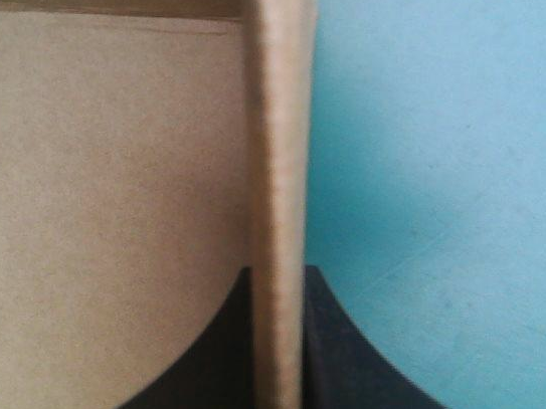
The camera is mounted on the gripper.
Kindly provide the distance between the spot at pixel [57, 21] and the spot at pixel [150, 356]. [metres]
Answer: The spot at pixel [150, 356] lies at a distance from the spot at pixel [57, 21] of about 0.115 m.
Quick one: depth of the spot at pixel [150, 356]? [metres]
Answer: The depth of the spot at pixel [150, 356] is 0.179 m.
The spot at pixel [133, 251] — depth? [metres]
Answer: The spot at pixel [133, 251] is at a depth of 0.168 m.
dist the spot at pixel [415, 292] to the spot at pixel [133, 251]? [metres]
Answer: The estimated distance from the spot at pixel [133, 251] to the spot at pixel [415, 292] is 0.099 m.
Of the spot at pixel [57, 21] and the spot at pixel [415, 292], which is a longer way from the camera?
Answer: Measured from the camera, the farther of the spot at pixel [57, 21] and the spot at pixel [415, 292] is the spot at pixel [415, 292].
